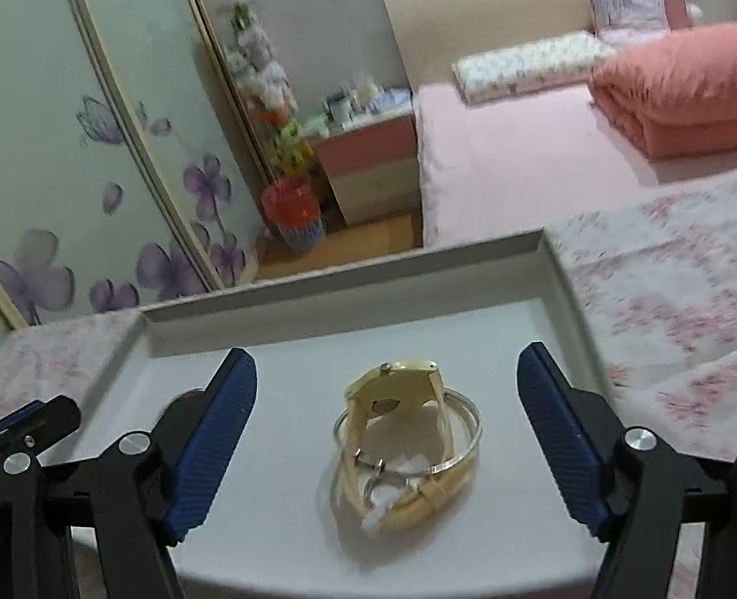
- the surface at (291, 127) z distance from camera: 1.97 metres
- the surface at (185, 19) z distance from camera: 1.67 metres
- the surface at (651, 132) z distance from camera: 0.86 metres
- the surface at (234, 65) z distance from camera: 1.77 metres
